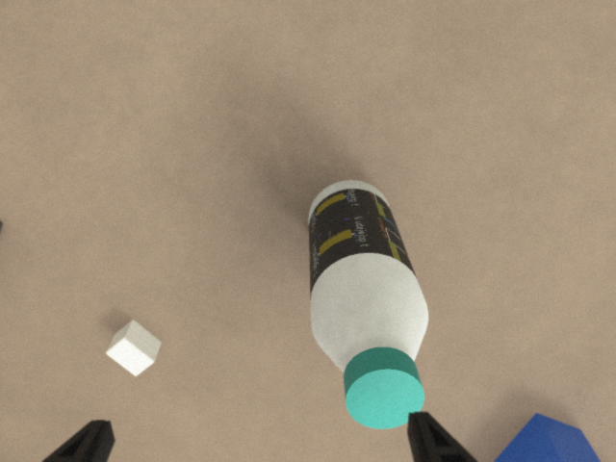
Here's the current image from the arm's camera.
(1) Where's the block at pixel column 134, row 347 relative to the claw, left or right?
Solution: left
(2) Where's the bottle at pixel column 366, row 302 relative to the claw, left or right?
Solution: right
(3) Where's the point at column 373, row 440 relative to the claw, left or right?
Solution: right
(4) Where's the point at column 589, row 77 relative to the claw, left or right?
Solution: right
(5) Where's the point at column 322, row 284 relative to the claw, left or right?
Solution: right
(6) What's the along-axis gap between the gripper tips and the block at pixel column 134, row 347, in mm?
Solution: 213 mm along the approach axis.
